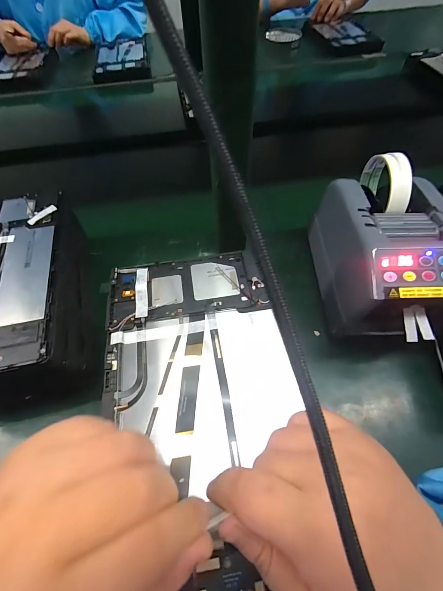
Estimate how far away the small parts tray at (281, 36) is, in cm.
90.4
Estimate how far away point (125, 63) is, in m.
0.848
